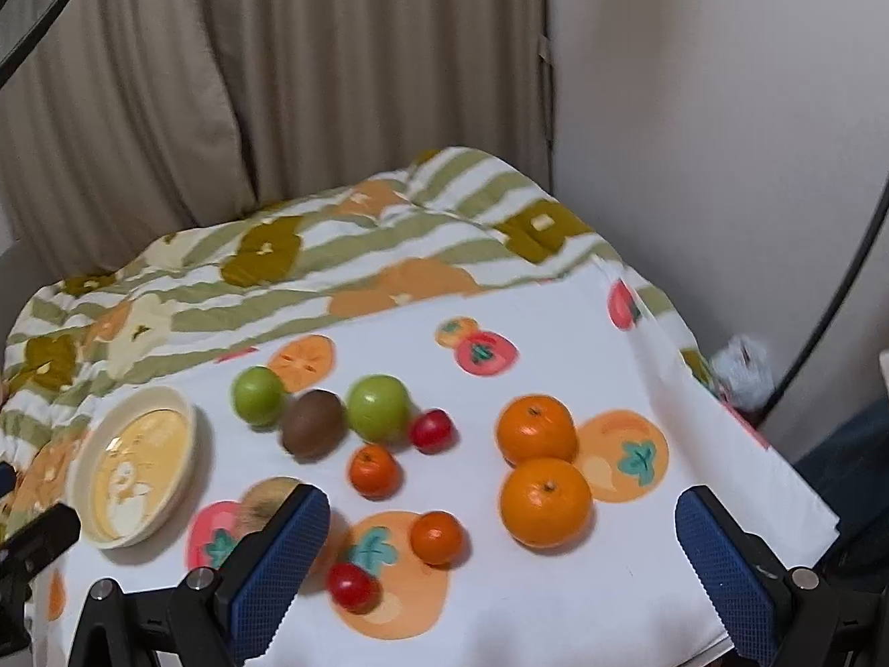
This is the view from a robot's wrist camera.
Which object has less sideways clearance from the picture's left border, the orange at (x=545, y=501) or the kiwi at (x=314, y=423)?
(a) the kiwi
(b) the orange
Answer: (a)
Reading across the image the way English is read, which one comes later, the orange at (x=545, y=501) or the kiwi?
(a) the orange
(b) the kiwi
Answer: (a)
